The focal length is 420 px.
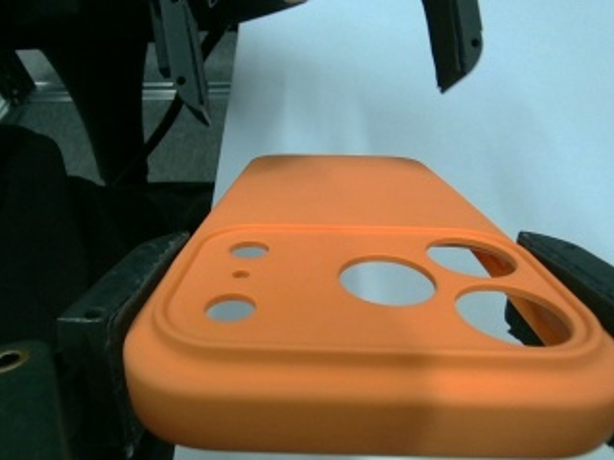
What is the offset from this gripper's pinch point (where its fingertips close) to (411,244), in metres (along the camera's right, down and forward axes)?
(0.010, -0.003, -0.028)

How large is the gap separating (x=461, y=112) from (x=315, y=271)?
31.1 cm

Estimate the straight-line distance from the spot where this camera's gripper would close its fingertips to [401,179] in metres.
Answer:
0.045

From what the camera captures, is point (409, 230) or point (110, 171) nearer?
point (409, 230)

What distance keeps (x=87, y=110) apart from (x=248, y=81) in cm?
22.5

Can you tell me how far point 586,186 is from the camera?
0.952 feet

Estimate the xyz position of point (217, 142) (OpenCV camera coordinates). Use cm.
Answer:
(-26.9, -26.4, 126.7)

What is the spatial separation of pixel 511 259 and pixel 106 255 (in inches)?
11.60

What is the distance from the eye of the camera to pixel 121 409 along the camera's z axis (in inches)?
2.53

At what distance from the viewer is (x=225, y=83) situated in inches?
55.50

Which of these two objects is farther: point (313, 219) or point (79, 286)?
point (79, 286)

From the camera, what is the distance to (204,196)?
42.4 centimetres

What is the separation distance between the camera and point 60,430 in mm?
48

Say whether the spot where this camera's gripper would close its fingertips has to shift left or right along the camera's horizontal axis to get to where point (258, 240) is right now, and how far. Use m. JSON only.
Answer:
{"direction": "left", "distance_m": 0.021}

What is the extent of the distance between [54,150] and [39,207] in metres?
0.073

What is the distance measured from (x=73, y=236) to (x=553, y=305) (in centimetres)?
29.7

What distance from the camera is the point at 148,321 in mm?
63

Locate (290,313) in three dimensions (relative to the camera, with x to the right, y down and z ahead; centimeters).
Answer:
(-0.2, 1.3, 6.3)

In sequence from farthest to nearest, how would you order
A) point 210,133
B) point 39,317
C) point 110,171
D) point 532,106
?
point 210,133 > point 110,171 > point 532,106 > point 39,317

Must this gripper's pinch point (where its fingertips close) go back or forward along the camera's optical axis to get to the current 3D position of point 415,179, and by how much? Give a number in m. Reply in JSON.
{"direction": "forward", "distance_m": 0.032}

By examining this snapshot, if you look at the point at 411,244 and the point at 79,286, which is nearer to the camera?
the point at 411,244

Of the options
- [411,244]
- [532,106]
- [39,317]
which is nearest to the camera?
[411,244]

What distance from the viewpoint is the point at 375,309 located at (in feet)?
0.211

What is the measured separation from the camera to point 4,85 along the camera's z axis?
120.8 cm

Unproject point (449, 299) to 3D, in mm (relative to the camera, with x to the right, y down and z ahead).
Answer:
(23, 11, 67)

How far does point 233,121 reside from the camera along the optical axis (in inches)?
13.11

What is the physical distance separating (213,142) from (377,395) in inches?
50.43
